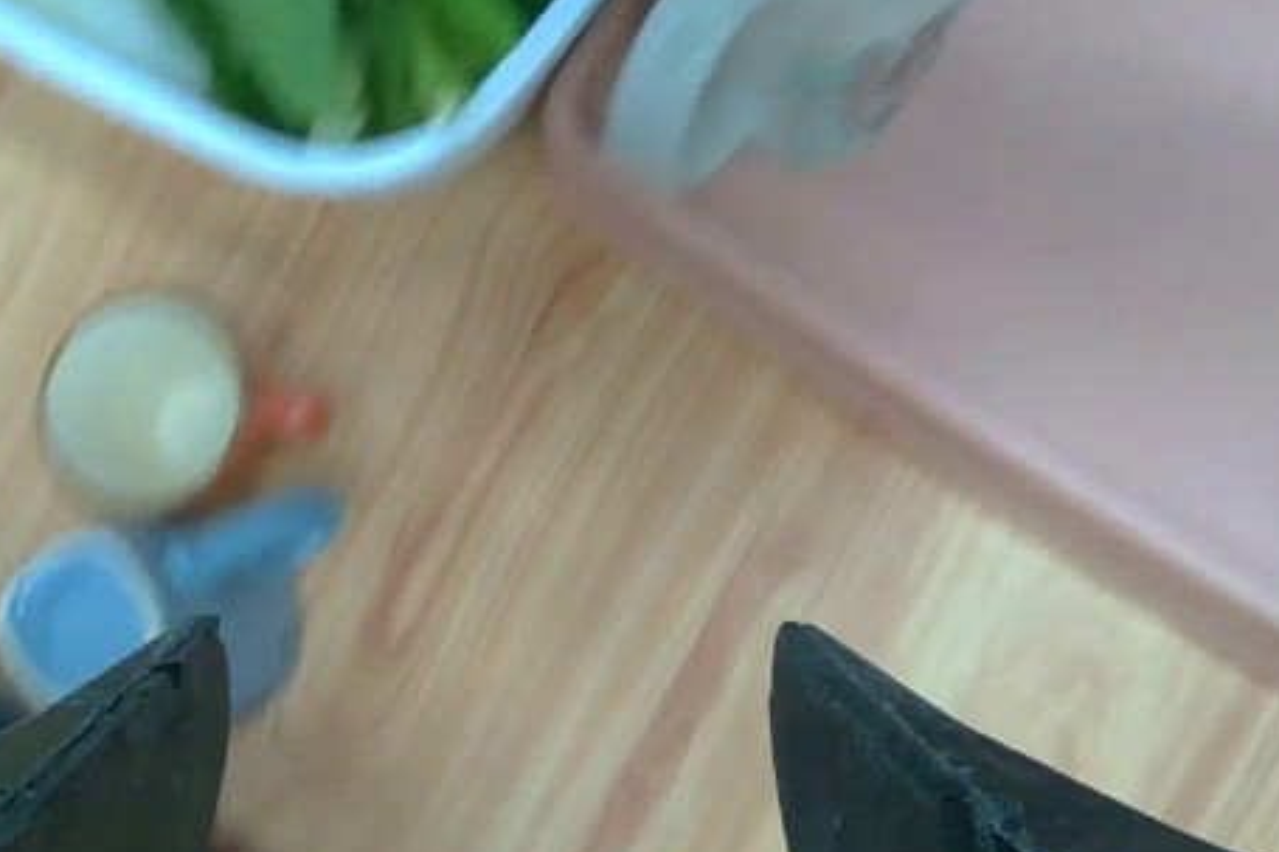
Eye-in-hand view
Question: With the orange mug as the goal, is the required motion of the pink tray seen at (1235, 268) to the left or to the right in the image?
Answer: Left.

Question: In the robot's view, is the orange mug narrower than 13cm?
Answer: Yep.

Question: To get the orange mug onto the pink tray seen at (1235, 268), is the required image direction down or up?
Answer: Up.

